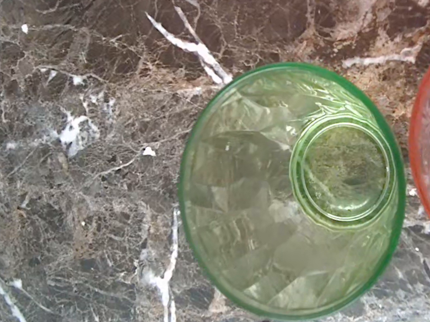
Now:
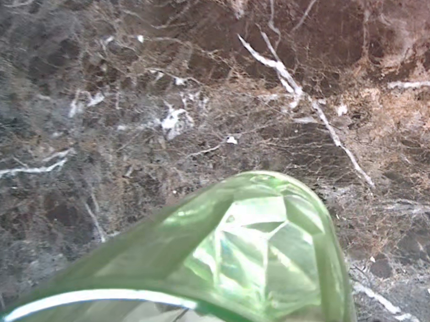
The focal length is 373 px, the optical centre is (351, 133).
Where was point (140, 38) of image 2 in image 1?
[24, 28]
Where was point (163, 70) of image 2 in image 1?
[56, 67]
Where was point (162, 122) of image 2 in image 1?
[60, 135]
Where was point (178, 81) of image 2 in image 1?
[76, 79]
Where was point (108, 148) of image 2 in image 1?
out of view
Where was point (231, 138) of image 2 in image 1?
[148, 149]
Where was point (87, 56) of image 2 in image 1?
out of view
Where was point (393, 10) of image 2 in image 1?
out of view
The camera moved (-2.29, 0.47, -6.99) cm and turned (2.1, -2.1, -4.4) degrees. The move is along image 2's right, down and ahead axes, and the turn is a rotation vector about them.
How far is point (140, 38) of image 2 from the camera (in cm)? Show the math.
Match in image 1: (24, 28)
Lens distortion: small, but non-square pixels can throw off triangulation
Estimated depth ≈ 35.3 cm
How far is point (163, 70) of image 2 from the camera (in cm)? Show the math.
Match in image 1: (56, 67)
Lens distortion: small
Corrected for the turn = (56, 67) rotated by (-2.1, 2.1, 4.4) degrees = (85, 61)
Disparity in x = 85 - 163 = -78 px
Pixels from centre = 85 - 351 = -266 px
Depth = (focal length × move right - pixels from centre × move ahead) / disparity = (373 × (-2.29) - (-266) × (-6.99)) / (-78) = (-854.17 - 1859.34) / (-78) = -2713.51 / (-78) = 34.8 cm
